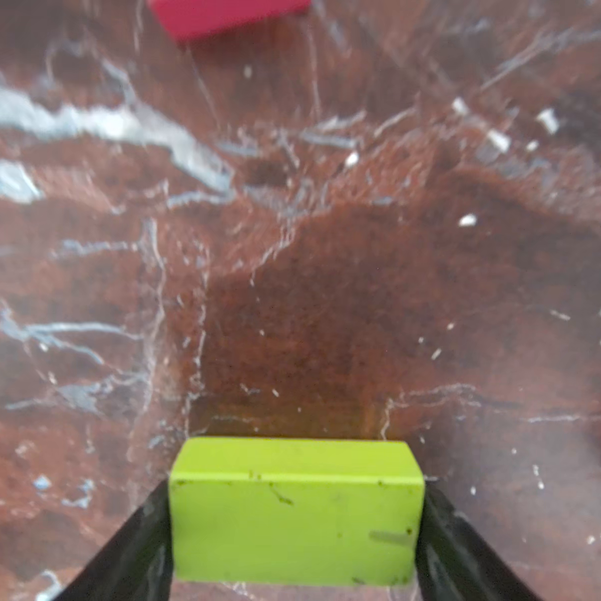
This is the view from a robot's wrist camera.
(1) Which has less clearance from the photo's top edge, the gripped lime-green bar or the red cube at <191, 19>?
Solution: the red cube
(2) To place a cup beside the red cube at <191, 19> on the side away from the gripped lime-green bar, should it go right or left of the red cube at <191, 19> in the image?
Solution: left
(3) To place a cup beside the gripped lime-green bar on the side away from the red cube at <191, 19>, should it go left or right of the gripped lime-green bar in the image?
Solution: right
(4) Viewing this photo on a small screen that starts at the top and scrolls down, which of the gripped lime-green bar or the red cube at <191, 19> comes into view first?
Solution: the red cube
